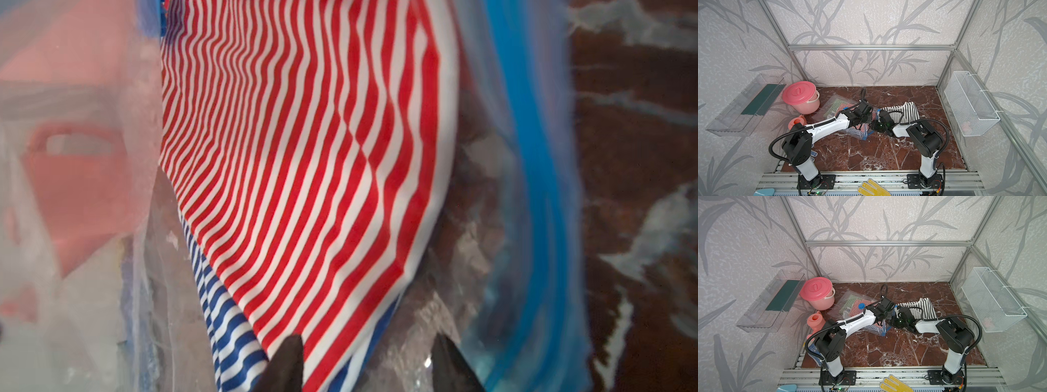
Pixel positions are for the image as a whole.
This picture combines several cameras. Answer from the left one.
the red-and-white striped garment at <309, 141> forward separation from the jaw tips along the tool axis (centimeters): 7.2
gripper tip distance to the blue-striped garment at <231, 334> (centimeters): 11.0
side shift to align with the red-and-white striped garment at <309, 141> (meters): 0.024 to the left
